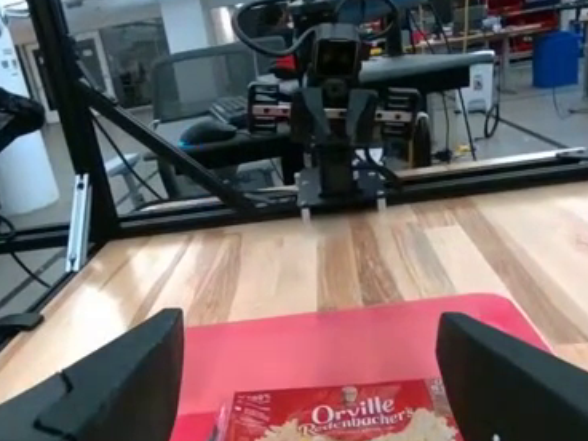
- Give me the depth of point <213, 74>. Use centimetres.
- 201.8 centimetres, roughly.
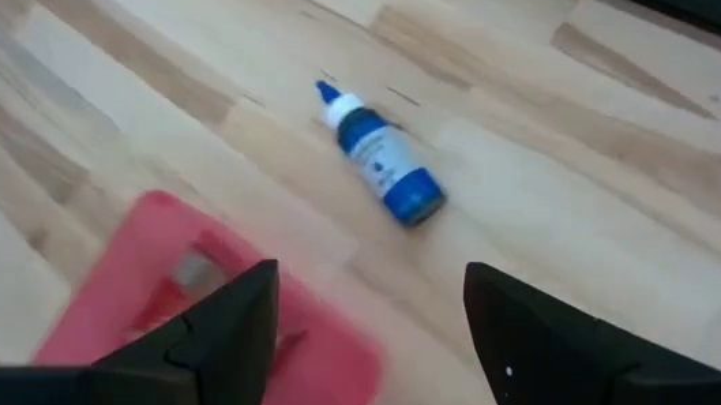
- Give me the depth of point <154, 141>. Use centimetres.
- 36.0 centimetres, roughly.
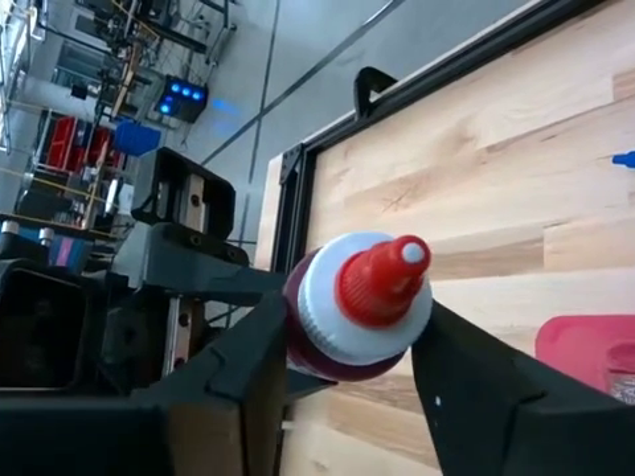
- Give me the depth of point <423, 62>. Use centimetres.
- 195.5 centimetres, roughly.
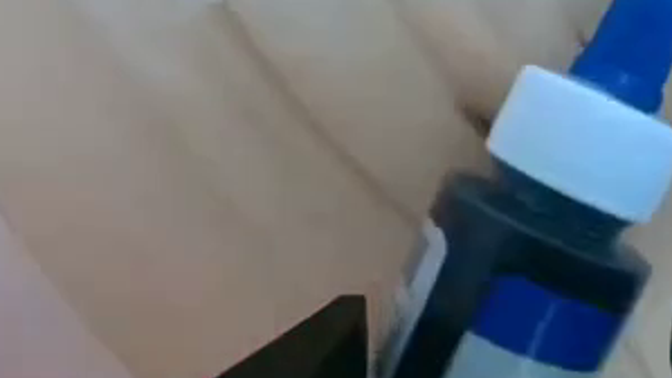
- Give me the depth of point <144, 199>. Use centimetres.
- 13.5 centimetres, roughly.
